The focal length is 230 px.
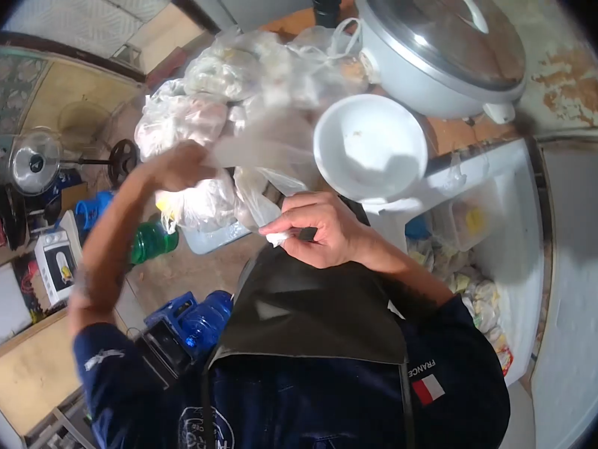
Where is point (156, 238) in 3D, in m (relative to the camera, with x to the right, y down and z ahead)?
(-0.977, 0.087, 1.373)

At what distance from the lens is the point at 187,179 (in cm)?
30.0

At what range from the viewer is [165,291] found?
1634 millimetres

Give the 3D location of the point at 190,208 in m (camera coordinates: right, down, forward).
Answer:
(-0.291, -0.046, 0.571)

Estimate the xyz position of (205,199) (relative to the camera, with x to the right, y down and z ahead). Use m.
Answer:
(-0.238, -0.064, 0.554)

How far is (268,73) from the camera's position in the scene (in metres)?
0.497

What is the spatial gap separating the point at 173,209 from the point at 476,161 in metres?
0.863

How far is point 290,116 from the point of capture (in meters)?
0.525

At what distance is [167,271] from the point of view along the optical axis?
158.1 cm

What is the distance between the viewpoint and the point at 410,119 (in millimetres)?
470

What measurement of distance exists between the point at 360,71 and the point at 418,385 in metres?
0.642

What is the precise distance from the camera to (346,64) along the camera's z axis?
476 mm

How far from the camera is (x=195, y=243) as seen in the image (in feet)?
2.260

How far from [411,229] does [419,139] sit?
55.8cm

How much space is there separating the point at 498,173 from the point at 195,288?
1906 millimetres

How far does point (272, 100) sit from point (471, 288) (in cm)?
118.8

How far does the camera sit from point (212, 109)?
486 mm
